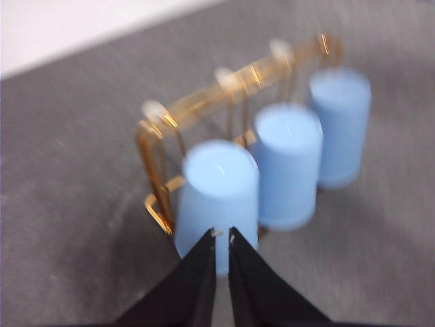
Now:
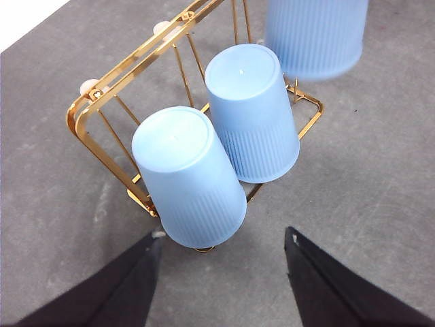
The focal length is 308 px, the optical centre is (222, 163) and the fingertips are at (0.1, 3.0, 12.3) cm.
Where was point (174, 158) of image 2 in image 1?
[220, 187]
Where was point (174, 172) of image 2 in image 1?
[216, 197]
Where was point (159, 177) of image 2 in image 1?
[204, 199]
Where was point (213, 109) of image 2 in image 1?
[257, 153]
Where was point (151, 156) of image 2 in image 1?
[202, 180]
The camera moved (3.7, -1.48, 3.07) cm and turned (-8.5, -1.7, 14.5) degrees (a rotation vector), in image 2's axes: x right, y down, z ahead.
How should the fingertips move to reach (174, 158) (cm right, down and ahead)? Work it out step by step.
Match in image 1: (220, 187)
Lens distortion: small
With the camera's turn undone = (220, 187) rotated by (8.5, 1.7, -14.5) degrees = (229, 140)
Shift in x = 229 - 174 = 55 px
Pixels from centre = 229 - 222 = 7 px
Depth = (focal length * move right - pixels from centre * move ahead) / shift = (308 * 3.7 - 7 * 3.07) / 55 = (1139.6 - 21.49) / 55 = 1118.11 / 55 = 20.3 cm
Right of the camera = (x - centre x) * depth / focal length = (174 - 222) * 20.3 / 308 = -3.2 cm
Down from the camera = (y - centre y) * depth / focal length = (158 - 163) * 20.3 / 308 = -0.3 cm
From the fingertips = (right, down, depth) - fingertips = (-3.2, -0.3, 20.3) - (0.1, 3.0, 12.3) = (-3.3, -3.3, 8.0) cm
Between the fingers? no
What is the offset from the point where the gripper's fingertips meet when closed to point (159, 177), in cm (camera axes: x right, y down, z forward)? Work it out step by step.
Match in image 1: (204, 199)
Lens distortion: small
With the camera's turn undone = (204, 199) rotated by (8.5, 1.7, -14.5) degrees = (217, 156)
Shift in x = 217 - 159 = 58 px
Pixels from centre = 217 - 222 = -5 px
Depth = (focal length * move right - pixels from centre * move ahead) / shift = (308 * 3.7 - (-5) * 3.07) / 58 = (1139.6 - (-15.35)) / 58 = 1154.95 / 58 = 19.9 cm
Right of the camera = (x - centre x) * depth / focal length = (159 - 222) * 19.9 / 308 = -4.1 cm
Down from the camera = (y - centre y) * depth / focal length = (177 - 163) * 19.9 / 308 = 0.9 cm
From the fingertips = (right, down, depth) - fingertips = (-4.1, 0.9, 19.9) - (0.1, 3.0, 12.3) = (-4.2, -2.1, 7.6) cm
Between the fingers? no
